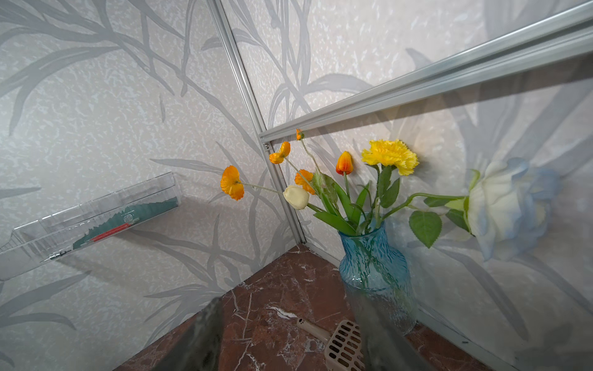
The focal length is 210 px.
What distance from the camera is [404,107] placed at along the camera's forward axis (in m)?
0.298

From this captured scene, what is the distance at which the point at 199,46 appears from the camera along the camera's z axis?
0.626 metres

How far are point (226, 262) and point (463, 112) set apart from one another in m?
0.710

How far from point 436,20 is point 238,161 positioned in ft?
1.935

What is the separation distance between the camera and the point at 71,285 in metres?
0.542

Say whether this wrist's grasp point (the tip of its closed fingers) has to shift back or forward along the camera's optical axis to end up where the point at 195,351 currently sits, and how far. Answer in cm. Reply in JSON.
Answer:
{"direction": "back", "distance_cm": 3.0}

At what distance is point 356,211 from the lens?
1.333 feet

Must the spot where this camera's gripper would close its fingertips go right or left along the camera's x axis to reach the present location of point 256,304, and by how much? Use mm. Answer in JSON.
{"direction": "left", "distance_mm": 92}

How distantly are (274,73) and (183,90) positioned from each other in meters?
0.289

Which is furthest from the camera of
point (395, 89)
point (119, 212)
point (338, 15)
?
point (119, 212)

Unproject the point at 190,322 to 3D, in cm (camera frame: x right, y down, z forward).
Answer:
(-29.3, 37.1, 61.1)

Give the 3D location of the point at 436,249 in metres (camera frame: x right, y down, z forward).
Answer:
(0.244, 0.097, 0.346)

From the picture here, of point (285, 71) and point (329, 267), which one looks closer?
point (285, 71)

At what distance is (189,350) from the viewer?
6.5 cm

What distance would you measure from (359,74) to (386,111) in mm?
72

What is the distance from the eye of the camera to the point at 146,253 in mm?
610

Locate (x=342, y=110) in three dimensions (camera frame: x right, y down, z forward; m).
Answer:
(0.088, -0.118, 0.347)

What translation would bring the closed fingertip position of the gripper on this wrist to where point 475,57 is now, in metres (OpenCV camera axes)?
(0.168, -0.160, 0.093)

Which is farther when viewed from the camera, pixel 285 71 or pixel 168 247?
pixel 168 247

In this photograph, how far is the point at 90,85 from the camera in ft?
1.728

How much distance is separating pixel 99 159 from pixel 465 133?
77.1 cm

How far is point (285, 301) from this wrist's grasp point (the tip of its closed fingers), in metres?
0.512

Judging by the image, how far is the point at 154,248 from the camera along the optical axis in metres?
0.618

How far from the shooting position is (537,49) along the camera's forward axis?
160 mm

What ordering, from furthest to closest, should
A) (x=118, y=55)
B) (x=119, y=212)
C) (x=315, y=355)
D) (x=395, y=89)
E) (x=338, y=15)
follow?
(x=118, y=55) > (x=119, y=212) > (x=315, y=355) > (x=338, y=15) > (x=395, y=89)

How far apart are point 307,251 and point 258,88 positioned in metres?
0.520

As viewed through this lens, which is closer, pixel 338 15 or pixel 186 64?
pixel 338 15
